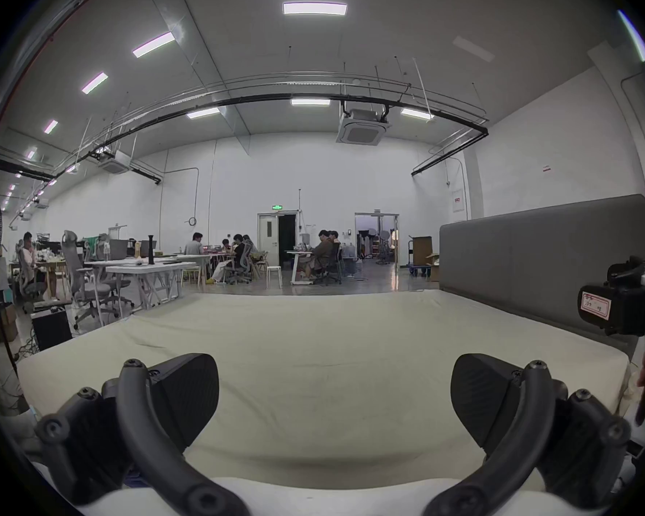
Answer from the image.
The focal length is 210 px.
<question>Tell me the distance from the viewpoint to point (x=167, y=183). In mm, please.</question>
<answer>~6701 mm</answer>
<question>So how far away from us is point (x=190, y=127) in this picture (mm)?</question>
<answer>~5560 mm</answer>
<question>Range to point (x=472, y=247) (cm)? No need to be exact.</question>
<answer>~106 cm</answer>
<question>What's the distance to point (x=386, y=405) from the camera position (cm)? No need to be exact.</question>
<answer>~35 cm</answer>
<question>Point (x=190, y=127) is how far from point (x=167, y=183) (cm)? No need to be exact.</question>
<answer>~257 cm</answer>
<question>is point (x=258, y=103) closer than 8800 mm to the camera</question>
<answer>Yes</answer>
